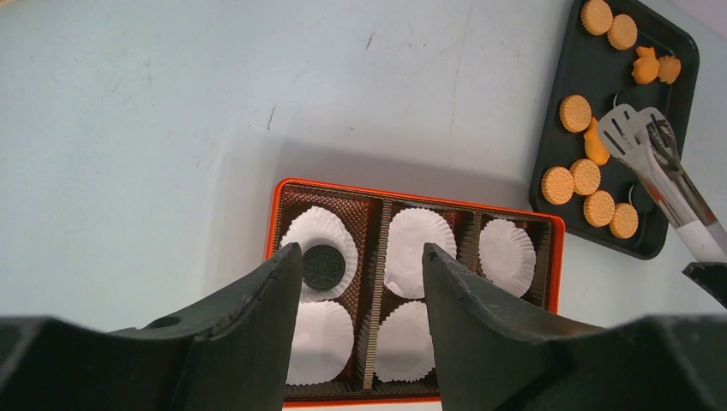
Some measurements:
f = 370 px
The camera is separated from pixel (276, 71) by 37.4 centimeters.
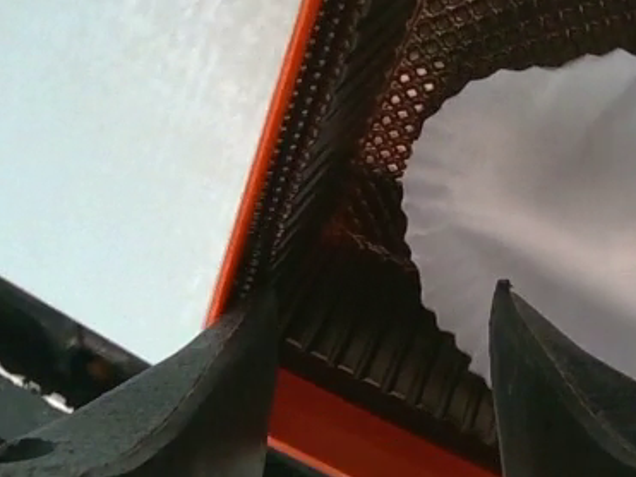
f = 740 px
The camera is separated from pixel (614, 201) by 15.9 centimeters.
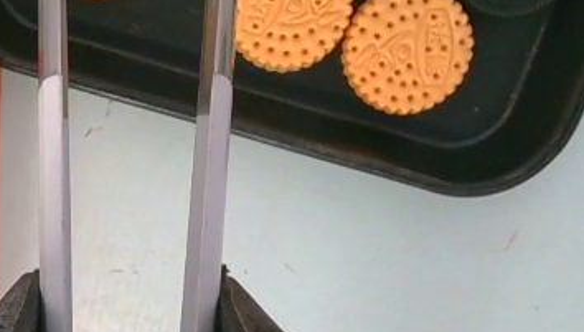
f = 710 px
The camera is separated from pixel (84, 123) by 28.4 centimeters.
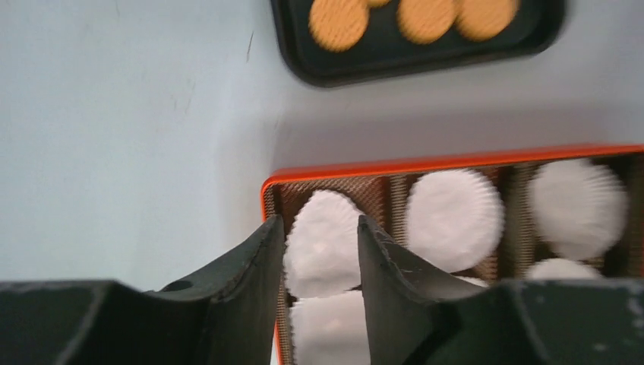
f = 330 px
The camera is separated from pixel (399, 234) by 30.1 centimeters.
